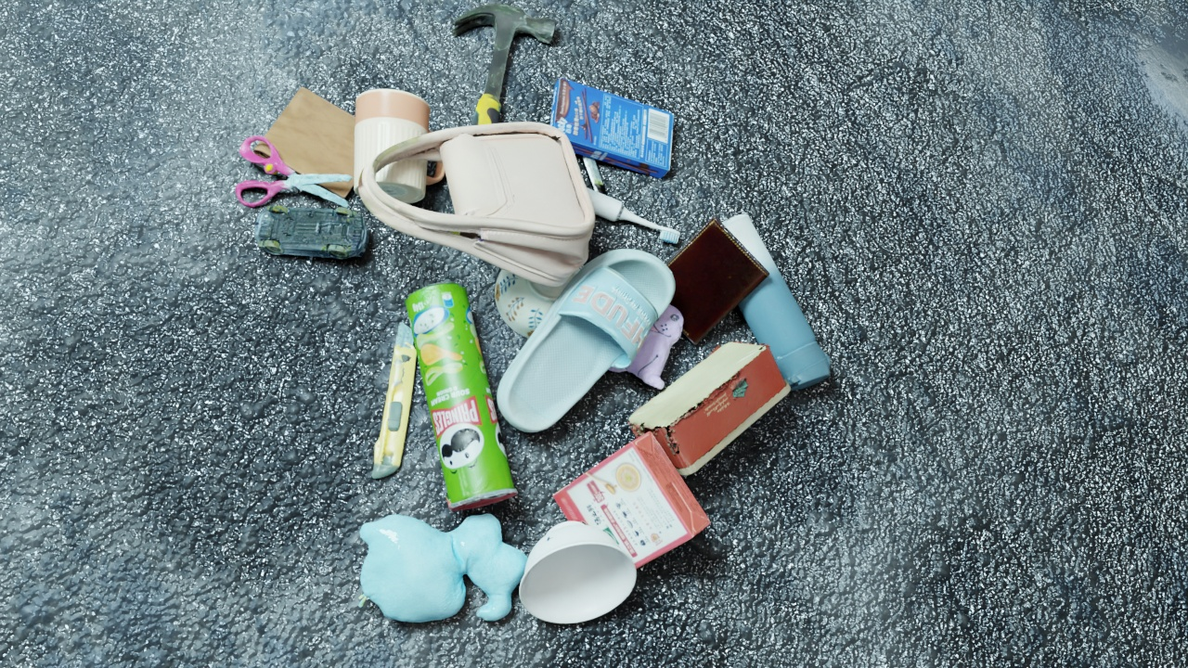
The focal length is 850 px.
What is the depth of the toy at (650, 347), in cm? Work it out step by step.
Edges: (671, 304), (640, 379)
Physical size across the line of sight: about 9.3 cm
Size in pixels = sqrt((671 - 640)^2 + (379 - 304)^2) = 81 px
Depth = focal length * physical size / size in pixels = 850 * 9.3 / 81 = 97.6 cm
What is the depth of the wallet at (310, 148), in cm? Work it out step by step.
Edges: (264, 134), (352, 185)
Physical size across the line of sight: about 11.7 cm
Size in pixels = sqrt((352 - 264)^2 + (185 - 134)^2) = 102 px
Depth = focal length * physical size / size in pixels = 850 * 11.7 / 102 = 97.5 cm
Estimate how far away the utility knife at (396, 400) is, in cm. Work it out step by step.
Edges: (409, 326), (384, 477)
Physical size across the line of sight: about 16.5 cm
Size in pixels = sqrt((409 - 384)^2 + (477 - 326)^2) = 153 px
Depth = focal length * physical size / size in pixels = 850 * 16.5 / 153 = 91.7 cm
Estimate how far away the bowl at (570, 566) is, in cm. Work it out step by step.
Edges: (520, 579), (636, 579)
Physical size across the line of sight: about 11.8 cm
Size in pixels = 636 - 520 = 116 px
Depth = focal length * physical size / size in pixels = 850 * 11.8 / 116 = 86.5 cm
